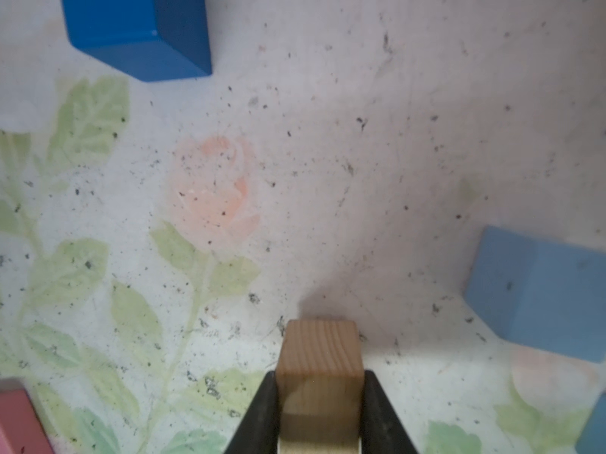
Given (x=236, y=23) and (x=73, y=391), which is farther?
(x=73, y=391)

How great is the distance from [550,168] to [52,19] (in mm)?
205

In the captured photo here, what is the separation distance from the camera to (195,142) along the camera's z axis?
0.371ft

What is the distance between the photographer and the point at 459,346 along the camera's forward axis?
10.4 centimetres

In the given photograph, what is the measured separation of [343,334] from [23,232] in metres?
0.17

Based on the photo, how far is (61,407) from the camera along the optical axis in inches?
6.06

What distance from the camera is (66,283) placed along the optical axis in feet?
0.45

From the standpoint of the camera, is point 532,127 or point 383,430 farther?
point 532,127

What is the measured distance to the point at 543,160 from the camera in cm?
8.8

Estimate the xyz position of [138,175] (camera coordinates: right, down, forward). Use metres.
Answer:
(-0.073, -0.021, 0.121)

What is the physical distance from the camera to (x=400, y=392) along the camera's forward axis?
0.11m

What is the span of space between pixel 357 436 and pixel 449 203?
0.09 meters

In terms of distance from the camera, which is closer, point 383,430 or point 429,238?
point 383,430

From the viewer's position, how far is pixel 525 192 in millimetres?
90

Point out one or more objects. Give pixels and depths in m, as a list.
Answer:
- tan block [320,350]: 0.090 m

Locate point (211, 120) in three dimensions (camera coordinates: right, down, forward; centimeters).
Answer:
(-3.7, -4.1, 11.0)

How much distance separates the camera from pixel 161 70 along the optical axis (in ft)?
0.33
